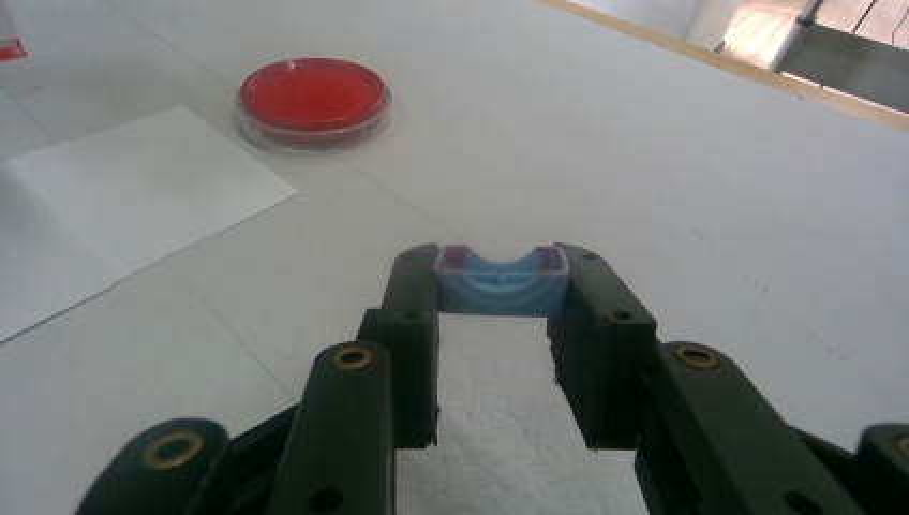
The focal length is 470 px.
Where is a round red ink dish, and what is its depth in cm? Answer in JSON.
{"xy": [314, 101], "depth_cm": 24.4}
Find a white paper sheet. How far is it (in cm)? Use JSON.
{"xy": [114, 198], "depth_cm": 19.7}
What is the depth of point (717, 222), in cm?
22.5
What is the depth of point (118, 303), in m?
0.160
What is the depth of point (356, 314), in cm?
16.7
